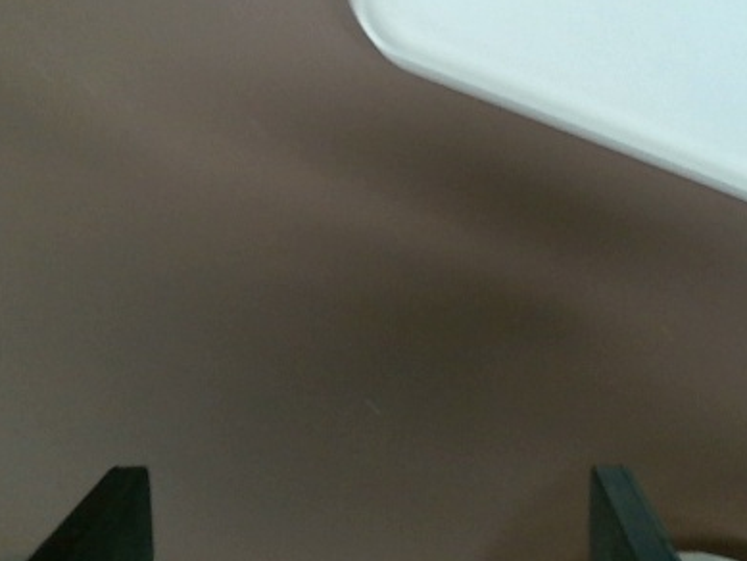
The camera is 331 millimeters above the table.
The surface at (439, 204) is 0 millimeters above the table.
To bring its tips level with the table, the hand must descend 192 millimeters.
